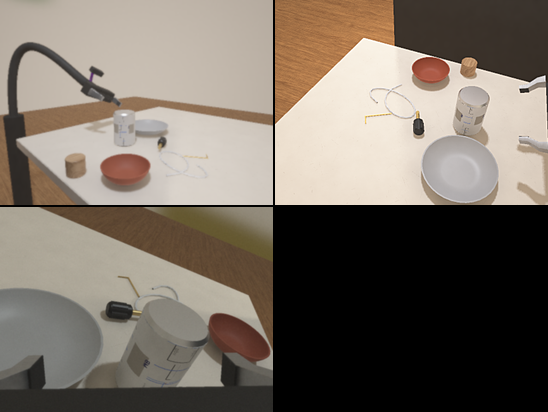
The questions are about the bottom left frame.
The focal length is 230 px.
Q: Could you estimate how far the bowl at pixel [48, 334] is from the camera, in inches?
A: 12.1
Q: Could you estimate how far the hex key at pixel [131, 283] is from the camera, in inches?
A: 19.6
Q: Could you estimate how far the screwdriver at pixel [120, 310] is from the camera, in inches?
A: 14.7
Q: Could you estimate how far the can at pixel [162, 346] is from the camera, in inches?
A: 8.6
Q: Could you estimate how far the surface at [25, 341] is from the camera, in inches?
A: 11.3
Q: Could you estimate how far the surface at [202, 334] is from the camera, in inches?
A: 9.1
